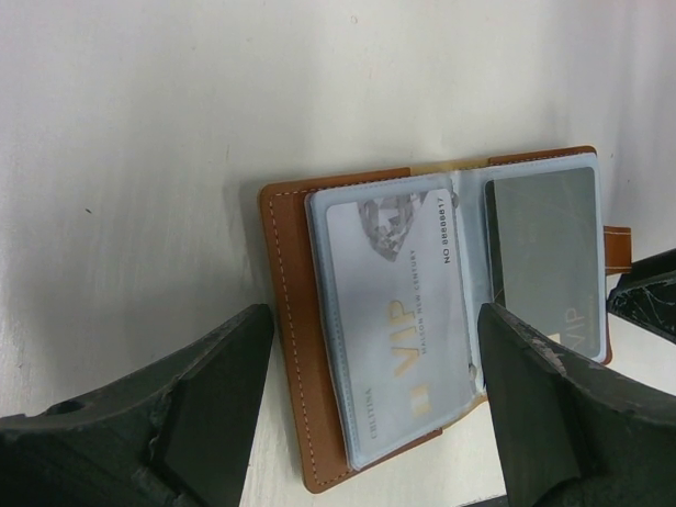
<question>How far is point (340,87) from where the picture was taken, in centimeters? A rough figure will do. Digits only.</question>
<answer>16</answer>
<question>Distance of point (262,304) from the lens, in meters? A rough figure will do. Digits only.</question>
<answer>0.14</answer>
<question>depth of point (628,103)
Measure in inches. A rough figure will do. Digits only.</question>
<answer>10</answer>
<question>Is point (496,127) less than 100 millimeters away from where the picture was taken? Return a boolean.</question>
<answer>false</answer>
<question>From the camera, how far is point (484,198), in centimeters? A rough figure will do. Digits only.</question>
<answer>18</answer>
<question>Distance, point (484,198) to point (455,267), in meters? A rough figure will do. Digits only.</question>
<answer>0.03</answer>
